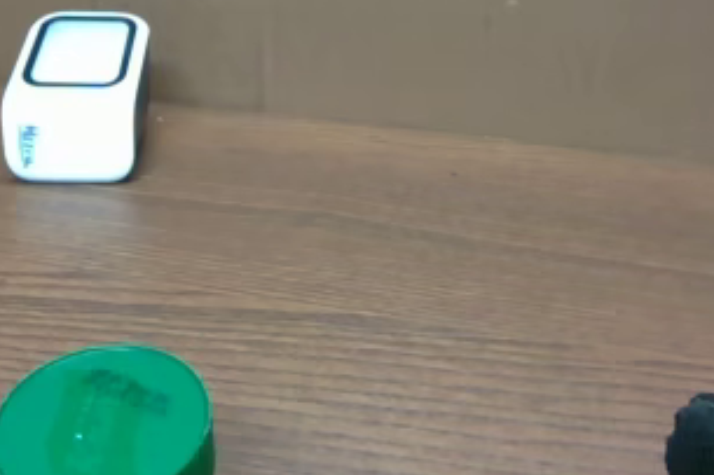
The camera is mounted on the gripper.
From this photo, how wide is the white barcode scanner at (73, 106)?
A. 95mm
B. 155mm
C. 36mm
D. 58mm

A. 95mm

Give the depth of the white barcode scanner at (73, 106) relative to the camera.
A. 303mm
B. 1431mm
C. 853mm
D. 508mm

D. 508mm

From the white barcode scanner at (73, 106), how far is the jar at (99, 445)?
A. 175mm
B. 331mm
C. 625mm

B. 331mm

